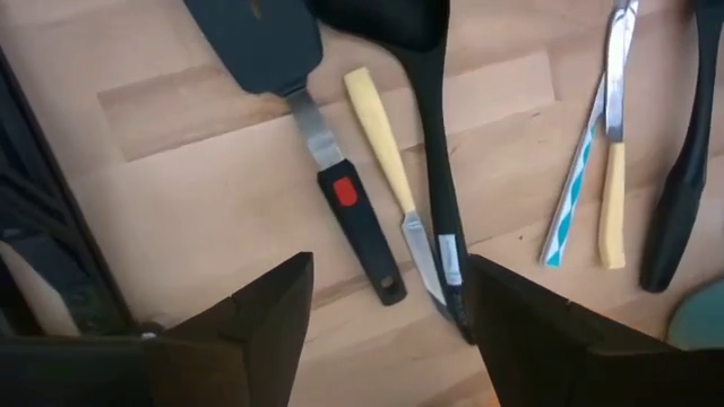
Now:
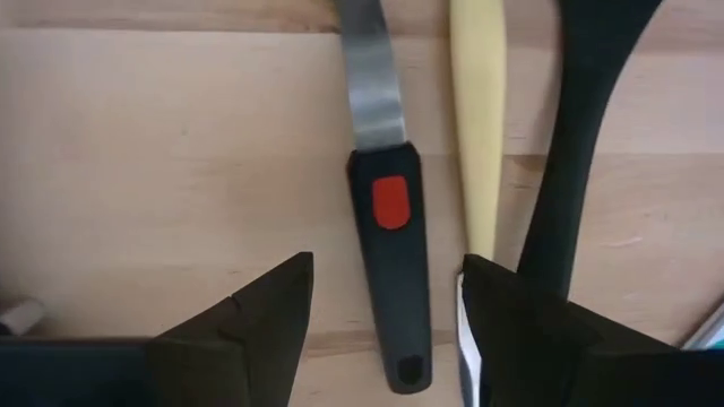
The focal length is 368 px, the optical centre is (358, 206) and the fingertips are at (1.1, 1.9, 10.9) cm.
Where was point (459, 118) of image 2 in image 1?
[369, 138]
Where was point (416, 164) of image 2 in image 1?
[352, 168]
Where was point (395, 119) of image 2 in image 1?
[334, 148]
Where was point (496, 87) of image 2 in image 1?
[382, 117]
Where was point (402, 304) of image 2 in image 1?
[372, 248]
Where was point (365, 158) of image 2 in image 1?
[325, 173]
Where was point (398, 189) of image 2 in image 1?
[346, 183]
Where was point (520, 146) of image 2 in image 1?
[409, 142]
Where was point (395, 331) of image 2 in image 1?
[374, 266]
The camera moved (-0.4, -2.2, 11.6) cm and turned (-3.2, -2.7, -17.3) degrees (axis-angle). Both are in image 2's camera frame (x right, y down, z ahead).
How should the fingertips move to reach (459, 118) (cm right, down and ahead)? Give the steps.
Match in image 1: (369, 138)
Lens distortion: small
Without the rotation = (369, 138) rotated by (3.2, 2.7, 17.3) degrees = (410, 126)
Shift in x = 410 - 459 = -49 px
Pixels from centre = 410 - 358 = 52 px
Depth = (focal length * move right - pixels from centre * move ahead) / shift = (368 * (-0.4) - 52 * 11.6) / (-49) = (-147.2 - 603.2) / (-49) = -750.4 / (-49) = 15.3 cm
Right of the camera = (x - centre x) * depth / focal length = (459 - 358) * 15.3 / 368 = 4.2 cm
Down from the camera = (y - centre y) * depth / focal length = (118 - 206) * 15.3 / 368 = -3.7 cm
From the fingertips = (right, down, depth) - fingertips = (4.2, -3.7, 15.3) - (1.1, 1.9, 10.9) = (3.1, -5.6, 4.4) cm
If I closed now, would that point be between the fingertips? no
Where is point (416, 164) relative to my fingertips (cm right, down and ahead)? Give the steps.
Match in image 1: (352, 168)
Lens distortion: small
Without the rotation = (352, 168) rotated by (3.2, 2.7, 17.3) degrees = (384, 150)
Shift in x = 384 - 416 = -32 px
Pixels from centre = 384 - 358 = 26 px
Depth = (focal length * move right - pixels from centre * move ahead) / shift = (368 * (-0.4) - 26 * 11.6) / (-32) = (-147.2 - 301.6) / (-32) = -448.8 / (-32) = 14.0 cm
Right of the camera = (x - centre x) * depth / focal length = (416 - 358) * 14.0 / 368 = 2.2 cm
Down from the camera = (y - centre y) * depth / focal length = (164 - 206) * 14.0 / 368 = -1.6 cm
From the fingertips = (right, down, depth) - fingertips = (2.2, -1.6, 14.0) - (1.1, 1.9, 10.9) = (1.1, -3.5, 3.1) cm
If I closed now, would that point be between the fingertips? no
